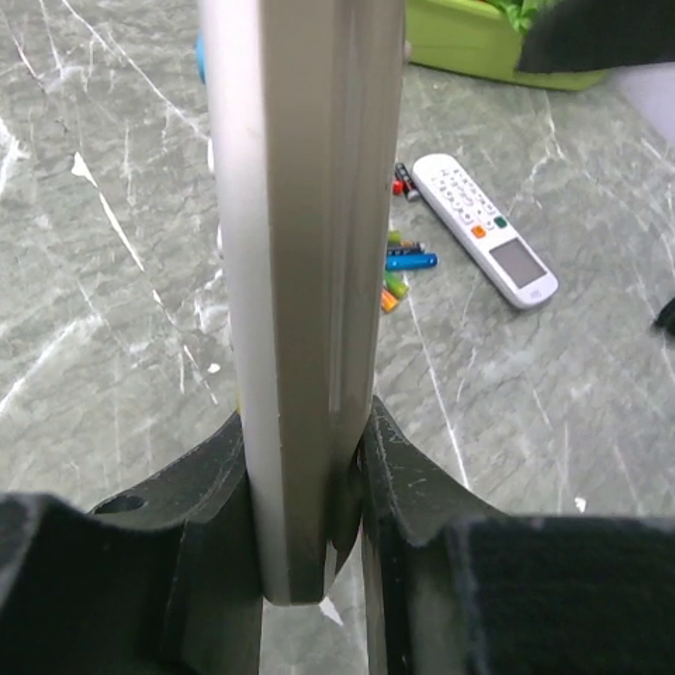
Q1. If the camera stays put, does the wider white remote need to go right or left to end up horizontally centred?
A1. left

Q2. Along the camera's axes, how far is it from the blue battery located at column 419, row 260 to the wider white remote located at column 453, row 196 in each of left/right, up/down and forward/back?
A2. 30 millimeters right, 54 millimeters up and 26 millimeters forward

